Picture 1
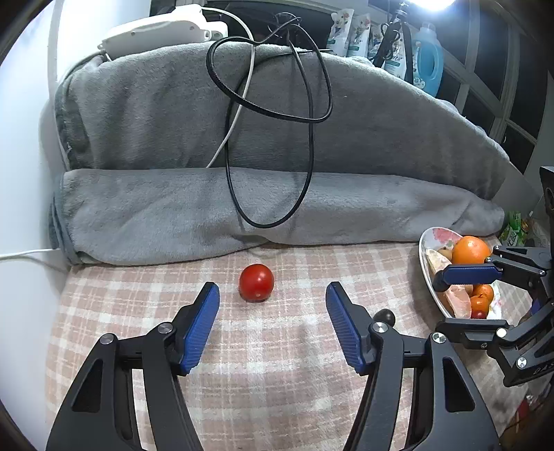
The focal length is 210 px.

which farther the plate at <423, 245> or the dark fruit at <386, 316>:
plate
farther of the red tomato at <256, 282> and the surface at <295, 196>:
surface at <295, 196>
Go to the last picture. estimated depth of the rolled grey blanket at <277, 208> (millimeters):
205
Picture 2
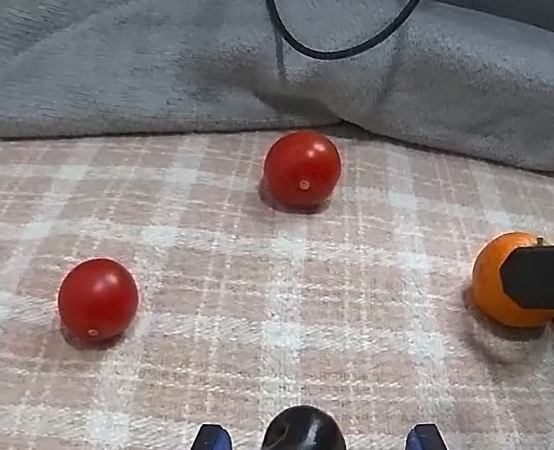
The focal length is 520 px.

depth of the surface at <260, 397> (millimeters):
145
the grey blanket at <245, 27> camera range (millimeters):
231
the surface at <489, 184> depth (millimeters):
251
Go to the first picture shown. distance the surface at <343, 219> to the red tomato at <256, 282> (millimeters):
117
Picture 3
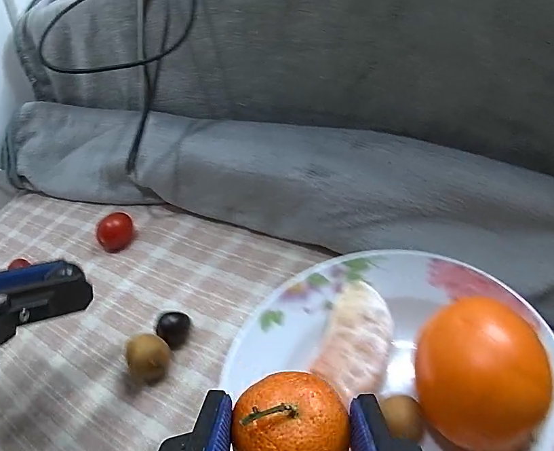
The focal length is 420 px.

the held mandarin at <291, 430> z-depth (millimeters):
102
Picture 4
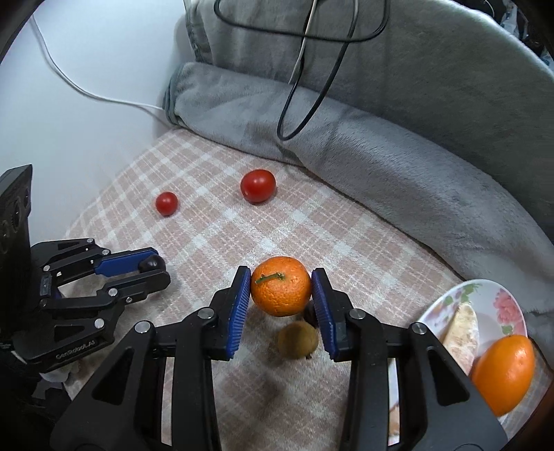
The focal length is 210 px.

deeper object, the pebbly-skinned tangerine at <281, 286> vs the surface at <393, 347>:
pebbly-skinned tangerine at <281, 286>
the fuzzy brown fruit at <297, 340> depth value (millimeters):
116
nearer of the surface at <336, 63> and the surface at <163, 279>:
surface at <336, 63>
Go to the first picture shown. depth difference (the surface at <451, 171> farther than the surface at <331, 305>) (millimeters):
149
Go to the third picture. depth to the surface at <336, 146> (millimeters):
278
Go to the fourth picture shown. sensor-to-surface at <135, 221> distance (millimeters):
207
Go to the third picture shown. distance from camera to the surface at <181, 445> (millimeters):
87
